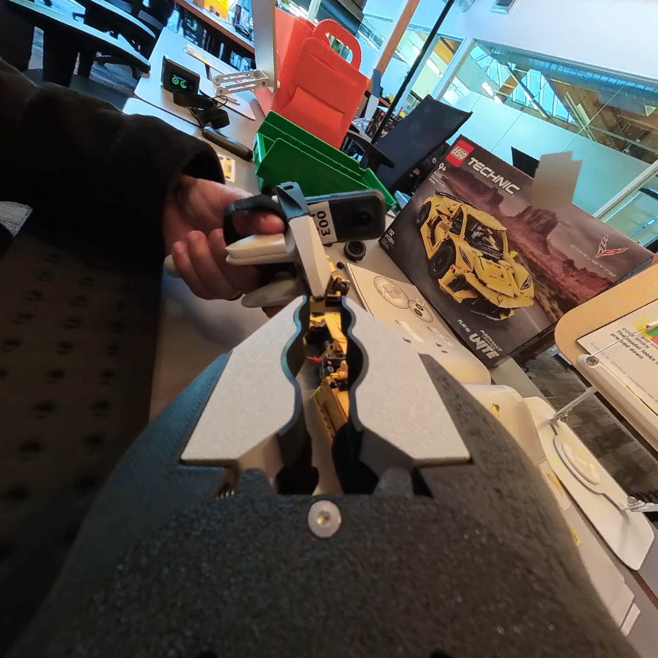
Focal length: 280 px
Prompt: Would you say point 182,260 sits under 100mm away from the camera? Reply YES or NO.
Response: NO

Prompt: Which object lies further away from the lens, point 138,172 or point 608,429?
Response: point 608,429

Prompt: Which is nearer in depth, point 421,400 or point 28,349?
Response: point 421,400

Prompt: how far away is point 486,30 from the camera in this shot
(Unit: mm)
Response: 4292

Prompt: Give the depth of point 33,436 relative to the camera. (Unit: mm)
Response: 141

